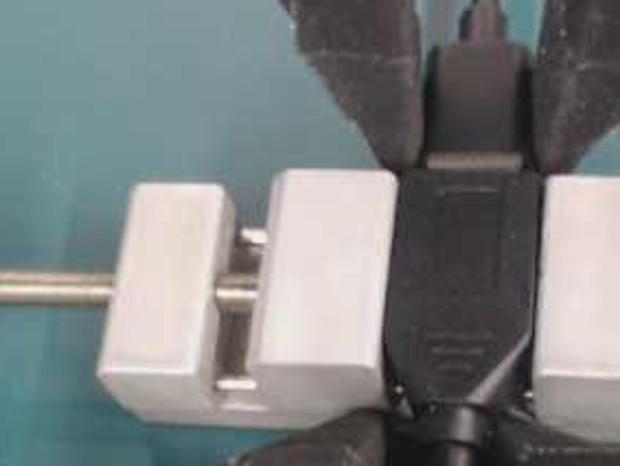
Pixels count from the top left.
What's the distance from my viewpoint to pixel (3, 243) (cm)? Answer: Roughly 20.1 cm from the viewpoint.
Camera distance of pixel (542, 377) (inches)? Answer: 6.1 in.
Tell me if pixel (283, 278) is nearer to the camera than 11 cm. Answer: no
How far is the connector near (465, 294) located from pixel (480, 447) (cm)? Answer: ~2.0 cm
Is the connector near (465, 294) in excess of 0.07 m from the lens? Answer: yes
